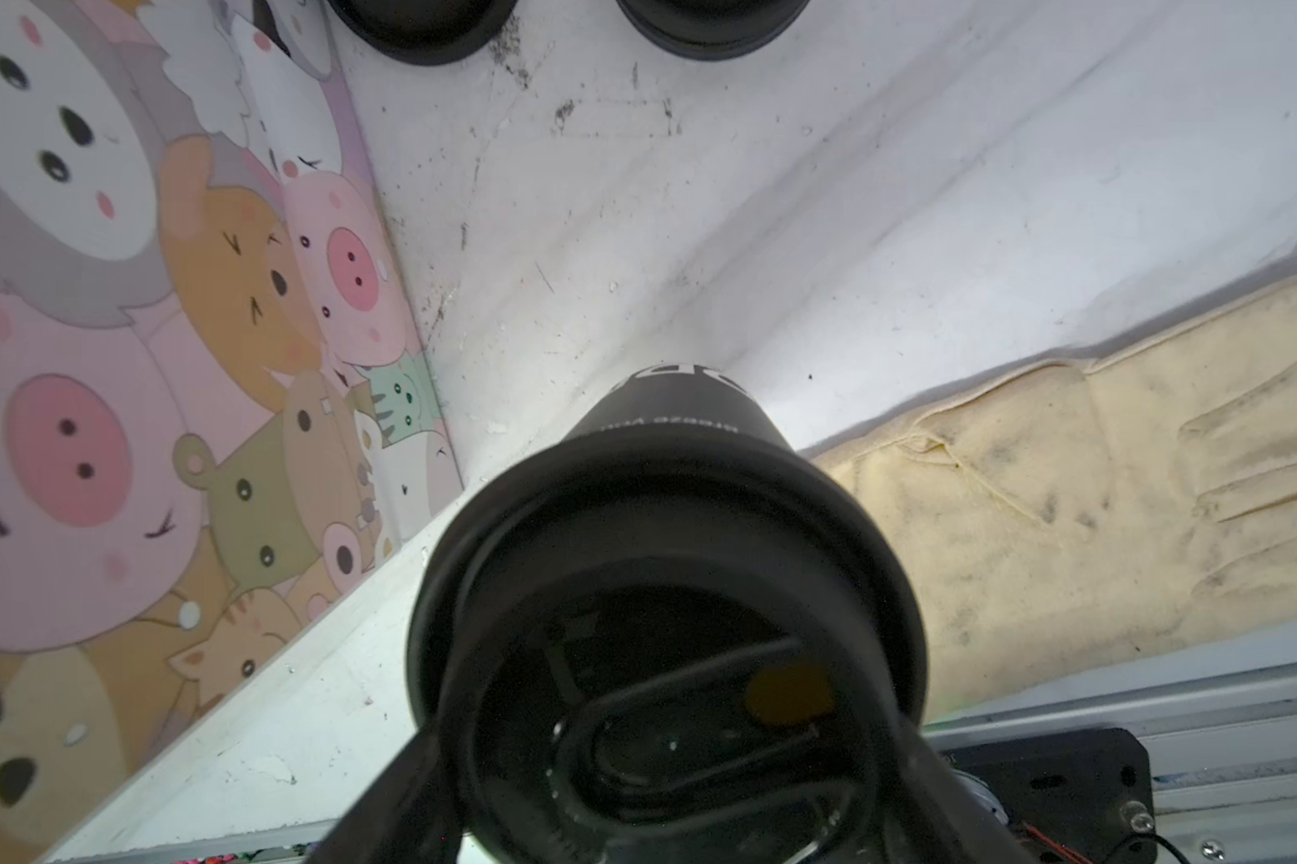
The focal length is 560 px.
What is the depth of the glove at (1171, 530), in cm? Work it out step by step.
True size: about 12.6 cm
Edge pixels: (1112, 355), (1208, 640)
Size in the image = sqrt((1208 - 1112)^2 + (640 - 355)^2) = 301 px
Distance from the camera = focal length * true size / size in the image = 560 * 12.6 / 301 = 23.4 cm
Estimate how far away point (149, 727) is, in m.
0.112
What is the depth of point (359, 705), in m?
0.301
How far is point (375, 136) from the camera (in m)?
0.242
